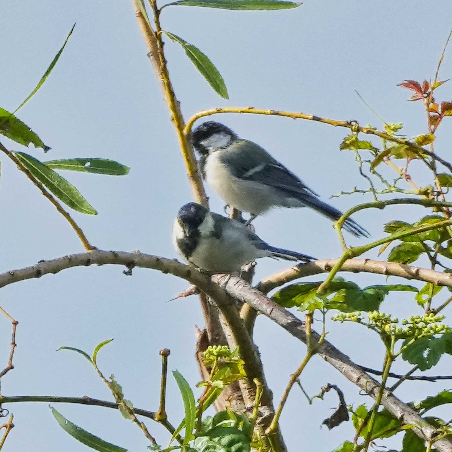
distance from camera to the bird at column 255, row 176?
=> 26.1in
Any idea how far the surface at column 217, row 172 is from the bird at column 255, row 176?
=> 1.0in
Guess how far the surface at column 217, row 172 is from the lens.
=> 25.8in
Checking: how far is the surface at column 211, row 314 from my camera right now?
=> 17.3in
I want to know how far the surface at column 182, row 218 is from the camera.
=> 21.3in
At what distance from the camera does the surface at column 226, row 239 appear?
=> 21.6in
